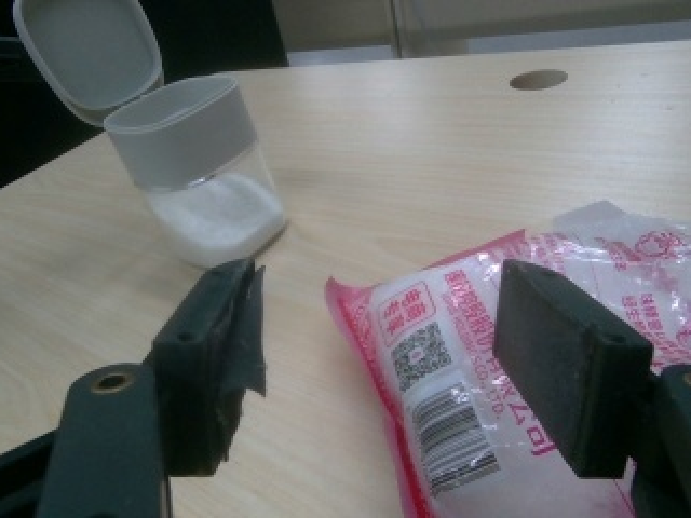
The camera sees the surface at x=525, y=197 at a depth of 12 inches.
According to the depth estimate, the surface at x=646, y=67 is 16 inches from the camera.
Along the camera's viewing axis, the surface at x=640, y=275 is 7 inches out.
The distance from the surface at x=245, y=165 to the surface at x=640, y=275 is 8 inches.
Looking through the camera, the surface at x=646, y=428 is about 3 inches away.
